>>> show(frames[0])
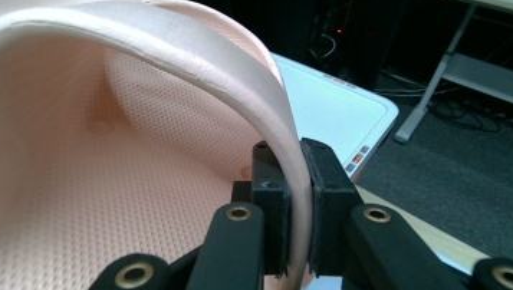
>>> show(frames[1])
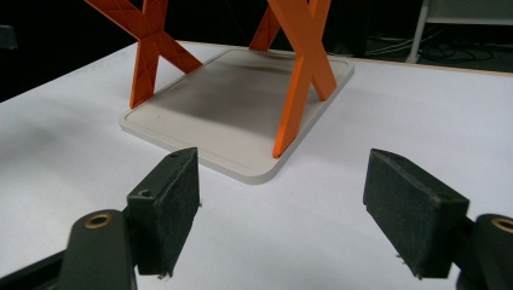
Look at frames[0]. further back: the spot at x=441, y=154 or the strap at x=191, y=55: The spot at x=441, y=154
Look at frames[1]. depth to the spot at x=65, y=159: 31 cm
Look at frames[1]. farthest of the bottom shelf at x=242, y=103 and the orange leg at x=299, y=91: The bottom shelf
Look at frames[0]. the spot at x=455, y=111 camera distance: 190 cm
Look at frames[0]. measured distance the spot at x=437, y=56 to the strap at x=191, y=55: 217 cm
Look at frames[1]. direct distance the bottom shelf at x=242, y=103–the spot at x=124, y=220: 28 cm
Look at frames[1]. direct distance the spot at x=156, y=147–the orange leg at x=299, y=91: 18 cm
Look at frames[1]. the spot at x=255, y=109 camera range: 32 cm
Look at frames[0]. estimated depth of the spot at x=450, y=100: 193 cm
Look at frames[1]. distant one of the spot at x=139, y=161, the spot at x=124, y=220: The spot at x=139, y=161
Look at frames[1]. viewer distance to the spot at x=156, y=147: 31 cm
